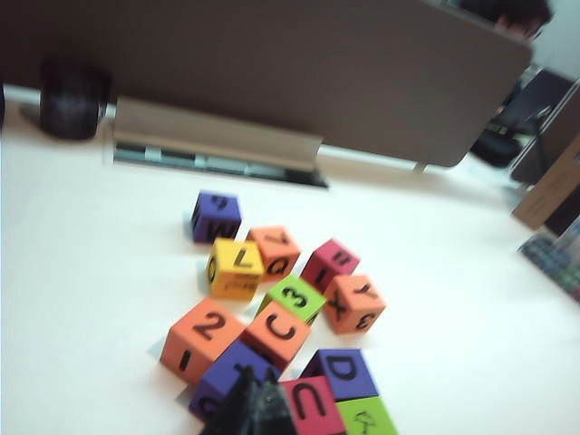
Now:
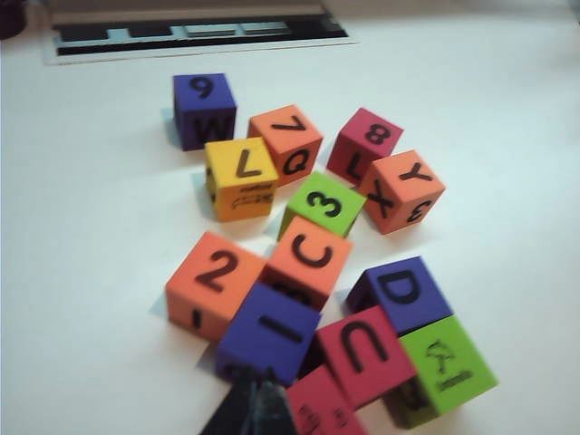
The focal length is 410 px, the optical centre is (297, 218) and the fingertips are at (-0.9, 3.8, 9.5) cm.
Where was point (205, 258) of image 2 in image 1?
[202, 315]
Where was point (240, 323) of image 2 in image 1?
[220, 364]
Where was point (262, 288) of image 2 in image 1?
[240, 344]
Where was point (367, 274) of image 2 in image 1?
[319, 353]
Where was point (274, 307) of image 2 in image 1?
[247, 359]
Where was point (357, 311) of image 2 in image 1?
[308, 377]
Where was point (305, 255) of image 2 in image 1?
[275, 329]
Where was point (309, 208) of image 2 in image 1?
[283, 298]
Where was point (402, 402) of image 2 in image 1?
out of view
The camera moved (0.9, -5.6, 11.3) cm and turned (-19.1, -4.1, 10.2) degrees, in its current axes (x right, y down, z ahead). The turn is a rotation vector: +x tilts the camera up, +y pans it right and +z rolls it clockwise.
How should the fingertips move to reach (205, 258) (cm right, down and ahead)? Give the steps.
Same point in image 1: (202, 315)
Lens distortion: small
With the camera's turn undone = (202, 315) rotated by (19.1, 4.1, -10.2) degrees = (241, 189)
Shift in y = 189 - 258 = -69 px
Pixels from centre = 189 - 218 = -29 px
Depth = (focal length * move down - pixels from centre * move ahead) / shift = (410 * (-5.6) - (-29) * 11.3) / (-69) = (-2296 - (-327.7)) / (-69) = -1968.3 / (-69) = 28.5 cm
Right of the camera = (x - centre x) * depth / focal length = (205 - 297) * 28.5 / 410 = -6.4 cm
Down from the camera = (y - centre y) * depth / focal length = (258 - 218) * 28.5 / 410 = 2.8 cm
Offset = (right, down, depth) - fingertips = (-6.4, 2.8, 28.5) - (-0.9, 3.8, 9.5) = (-5.5, -1.0, 19.0) cm
If I closed now, would that point be between the fingertips? no
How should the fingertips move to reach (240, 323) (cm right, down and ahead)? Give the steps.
Same point in image 1: (220, 364)
Lens distortion: small
With the camera's turn undone = (220, 364) rotated by (19.1, 4.1, -10.2) degrees = (267, 229)
Shift in y = 229 - 323 = -94 px
Pixels from centre = 229 - 218 = 11 px
Depth = (focal length * move down - pixels from centre * move ahead) / shift = (410 * (-5.6) - 11 * 11.3) / (-94) = (-2296 - 124.3) / (-94) = -2420.3 / (-94) = 25.7 cm
Right of the camera = (x - centre x) * depth / focal length = (240 - 297) * 25.7 / 410 = -3.6 cm
Down from the camera = (y - centre y) * depth / focal length = (323 - 218) * 25.7 / 410 = 6.6 cm
Offset = (right, down, depth) - fingertips = (-3.6, 6.6, 25.7) - (-0.9, 3.8, 9.5) = (-2.7, 2.8, 16.2) cm
If I closed now, would that point be between the fingertips? no
